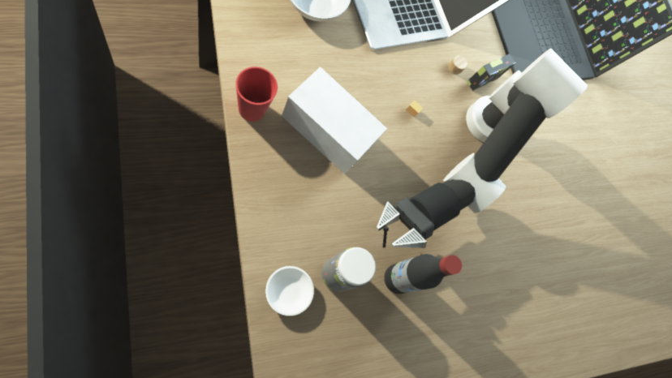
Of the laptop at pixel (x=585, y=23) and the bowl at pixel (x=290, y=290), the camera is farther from the laptop.
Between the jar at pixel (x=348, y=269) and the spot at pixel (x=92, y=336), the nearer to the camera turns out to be the jar at pixel (x=348, y=269).
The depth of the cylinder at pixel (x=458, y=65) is 112.2 centimeters.
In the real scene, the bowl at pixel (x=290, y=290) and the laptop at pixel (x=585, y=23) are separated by 101.0 centimeters, point to point.
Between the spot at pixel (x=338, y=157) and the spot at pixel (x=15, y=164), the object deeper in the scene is the spot at pixel (x=15, y=164).
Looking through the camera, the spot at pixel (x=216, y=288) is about 159.6 centimeters away.
